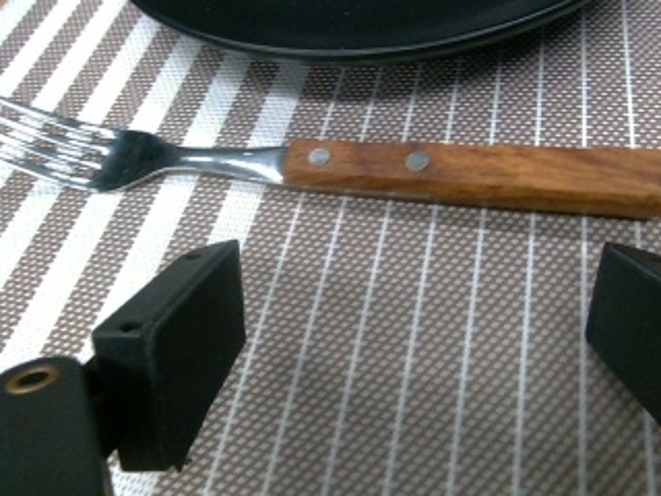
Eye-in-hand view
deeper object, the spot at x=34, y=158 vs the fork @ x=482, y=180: the spot at x=34, y=158
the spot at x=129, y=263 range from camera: 13.3 centimeters
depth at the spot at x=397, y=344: 10.6 centimeters
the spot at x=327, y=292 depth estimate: 11.6 centimeters
